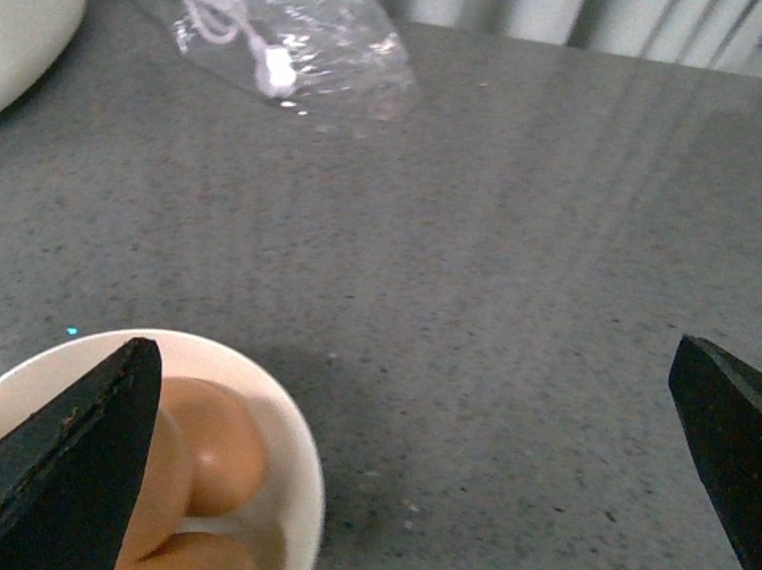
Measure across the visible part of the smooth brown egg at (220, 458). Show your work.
Physical span ≈ 4.2 cm
Edges: (201, 381), (233, 508)
Span in pixels = √((233 - 201)² + (508 - 381)²) = 131 px
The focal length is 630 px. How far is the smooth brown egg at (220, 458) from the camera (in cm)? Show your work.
Distance = focal length · physical span / span in pixels = 630 · 4.2 / 131 = 20.2 cm
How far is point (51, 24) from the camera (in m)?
0.356
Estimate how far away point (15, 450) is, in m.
0.072
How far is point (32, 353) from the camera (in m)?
0.262
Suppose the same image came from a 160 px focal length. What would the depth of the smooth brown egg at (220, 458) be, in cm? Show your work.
Distance = focal length · physical span / span in pixels = 160 · 4.2 / 131 = 5.1 cm
